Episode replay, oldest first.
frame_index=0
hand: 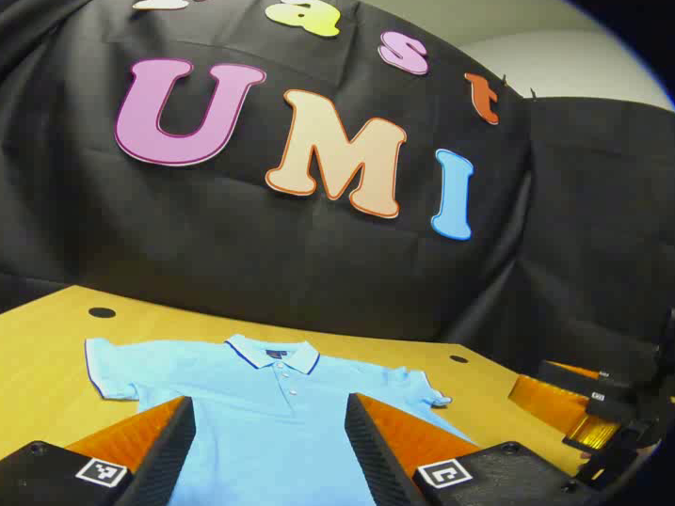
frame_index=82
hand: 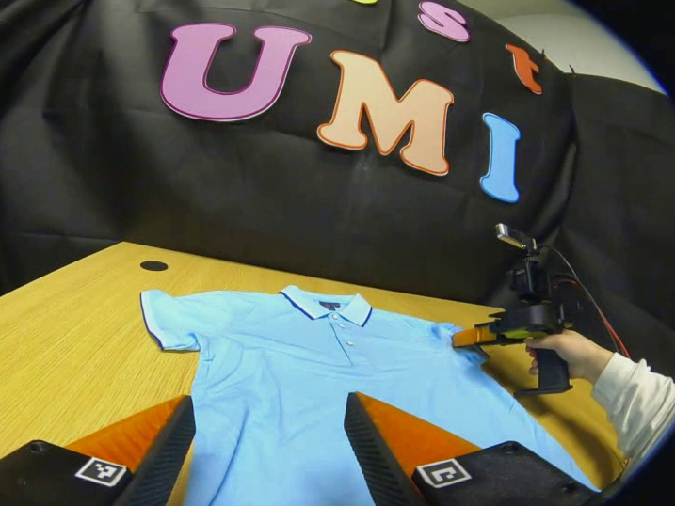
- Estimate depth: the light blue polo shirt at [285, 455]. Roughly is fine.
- 175 mm
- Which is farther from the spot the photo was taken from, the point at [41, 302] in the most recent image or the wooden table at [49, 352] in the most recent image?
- the point at [41, 302] in the most recent image
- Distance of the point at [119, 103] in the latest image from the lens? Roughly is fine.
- 452 mm
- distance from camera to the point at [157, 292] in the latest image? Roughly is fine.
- 357 mm
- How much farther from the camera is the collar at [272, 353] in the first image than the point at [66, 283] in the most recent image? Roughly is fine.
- 177 mm
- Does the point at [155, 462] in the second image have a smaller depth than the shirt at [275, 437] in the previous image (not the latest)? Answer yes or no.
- yes
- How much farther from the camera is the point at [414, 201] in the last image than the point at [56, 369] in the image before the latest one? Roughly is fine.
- 476 mm
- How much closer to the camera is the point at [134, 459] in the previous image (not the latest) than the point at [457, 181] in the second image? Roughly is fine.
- 639 mm
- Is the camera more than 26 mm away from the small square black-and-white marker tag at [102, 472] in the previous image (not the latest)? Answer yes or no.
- yes
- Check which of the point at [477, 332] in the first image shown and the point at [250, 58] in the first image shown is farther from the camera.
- the point at [477, 332] in the first image shown
